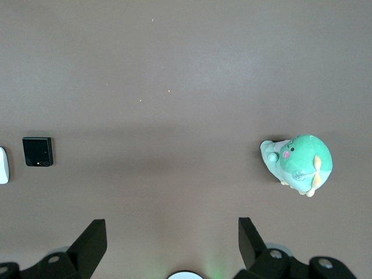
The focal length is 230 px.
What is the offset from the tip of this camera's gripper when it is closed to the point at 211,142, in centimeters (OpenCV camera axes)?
(7.9, -5.3, 46.5)

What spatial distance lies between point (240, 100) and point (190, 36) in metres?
0.211

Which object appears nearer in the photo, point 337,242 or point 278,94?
point 278,94

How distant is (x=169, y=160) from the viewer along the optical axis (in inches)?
25.28

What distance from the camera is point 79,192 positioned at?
669 millimetres

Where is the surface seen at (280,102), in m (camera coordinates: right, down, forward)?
(0.250, -0.103, 0.602)

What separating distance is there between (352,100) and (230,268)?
0.611 meters

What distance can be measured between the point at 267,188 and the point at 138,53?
20.44 inches

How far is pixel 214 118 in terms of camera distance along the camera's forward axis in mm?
616

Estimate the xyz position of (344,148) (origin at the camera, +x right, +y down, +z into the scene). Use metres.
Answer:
(0.442, 0.024, 0.625)

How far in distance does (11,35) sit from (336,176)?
38.09 inches

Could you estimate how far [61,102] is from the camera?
615 millimetres

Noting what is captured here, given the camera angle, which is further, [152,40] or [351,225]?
[351,225]

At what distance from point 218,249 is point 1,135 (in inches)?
28.45

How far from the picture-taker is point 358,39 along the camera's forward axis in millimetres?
566

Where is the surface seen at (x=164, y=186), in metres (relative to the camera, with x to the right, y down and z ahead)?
(-0.068, 0.136, 0.659)

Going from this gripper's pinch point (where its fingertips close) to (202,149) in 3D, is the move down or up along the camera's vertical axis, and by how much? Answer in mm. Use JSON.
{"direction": "up", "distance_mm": 34}

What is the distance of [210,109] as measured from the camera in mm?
611

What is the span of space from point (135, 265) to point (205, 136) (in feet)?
1.567

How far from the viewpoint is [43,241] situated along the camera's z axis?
70.6 centimetres

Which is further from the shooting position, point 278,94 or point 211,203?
point 211,203

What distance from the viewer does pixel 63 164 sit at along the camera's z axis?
65.1cm

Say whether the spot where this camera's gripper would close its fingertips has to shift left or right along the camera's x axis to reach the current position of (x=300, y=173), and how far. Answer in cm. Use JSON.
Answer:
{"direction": "right", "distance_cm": 24.4}

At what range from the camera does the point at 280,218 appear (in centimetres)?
67.3

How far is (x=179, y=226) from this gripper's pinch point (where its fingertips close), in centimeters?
55.9
